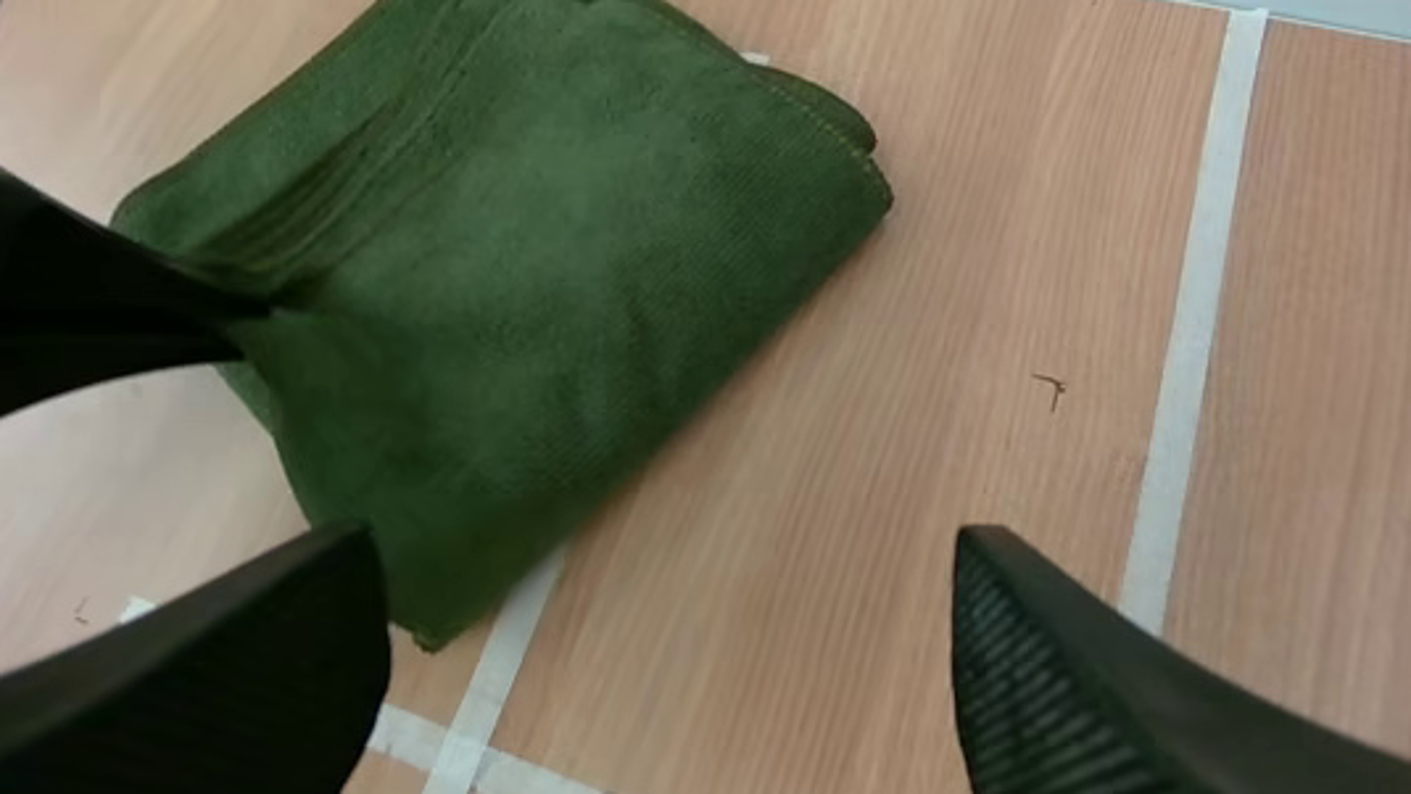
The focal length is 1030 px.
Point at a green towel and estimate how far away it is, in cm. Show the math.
Position in the image: (526, 214)
Edge pixels: (275, 435), (709, 34)
Size in pixels = √((709 - 275)² + (435 - 34)²) = 591 px
True size ≈ 17.8 cm
Depth = focal length · true size / size in pixels = 1030 · 17.8 / 591 = 31.0 cm
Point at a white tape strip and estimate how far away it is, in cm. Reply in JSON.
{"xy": [1159, 518], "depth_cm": 28.5}
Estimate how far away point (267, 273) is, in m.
0.33
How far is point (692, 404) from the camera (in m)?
0.30
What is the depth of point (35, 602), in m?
0.31
